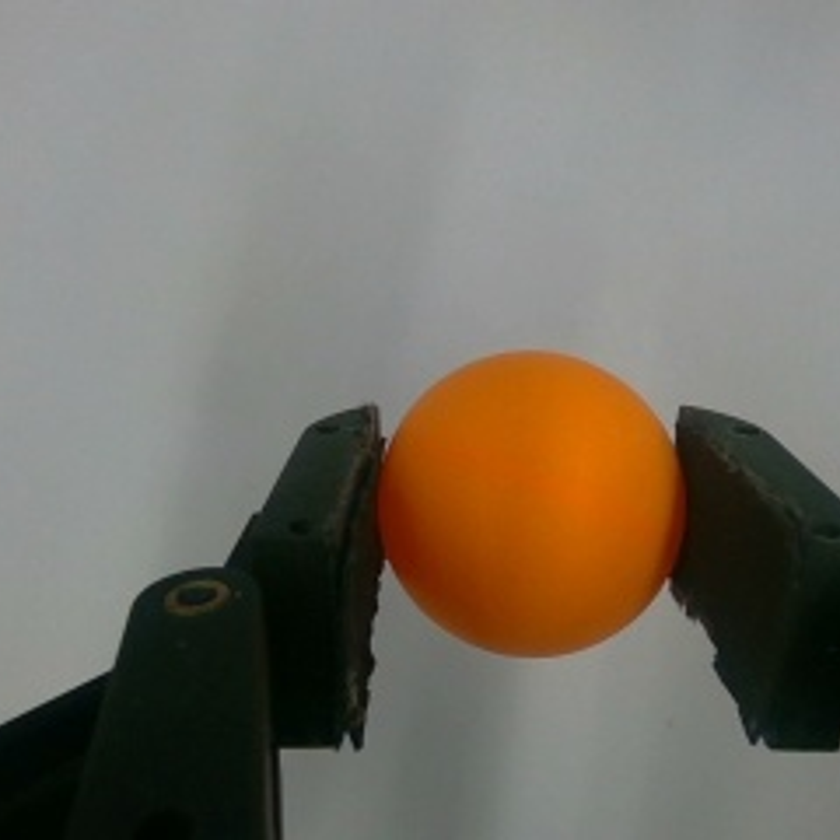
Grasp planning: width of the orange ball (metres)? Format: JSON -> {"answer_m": 0.033}
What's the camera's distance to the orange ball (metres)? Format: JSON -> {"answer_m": 0.076}
